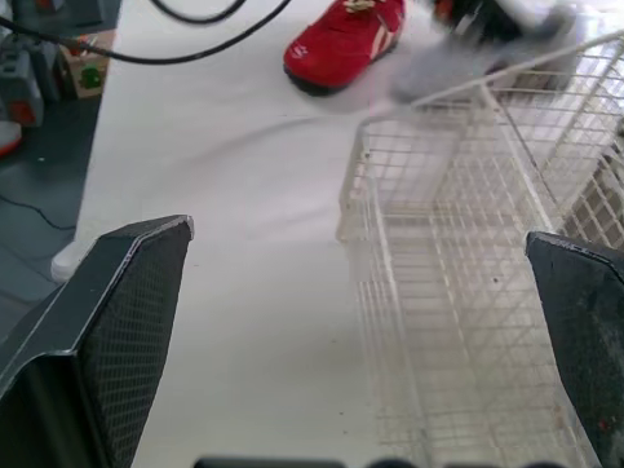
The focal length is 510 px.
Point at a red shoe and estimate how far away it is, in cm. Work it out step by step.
Position in the image: (355, 32)
Opposite edges: (328, 9), (372, 62)
Apparent size = √((372 - 328)² + (62 - 9)²) = 69 px
Real size ≈ 6.5 cm
Distance = focal length × real size / apparent size = 510 × 6.5 / 69 = 48.0 cm
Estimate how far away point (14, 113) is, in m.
1.266
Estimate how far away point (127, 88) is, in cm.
45.2
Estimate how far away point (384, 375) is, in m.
0.303
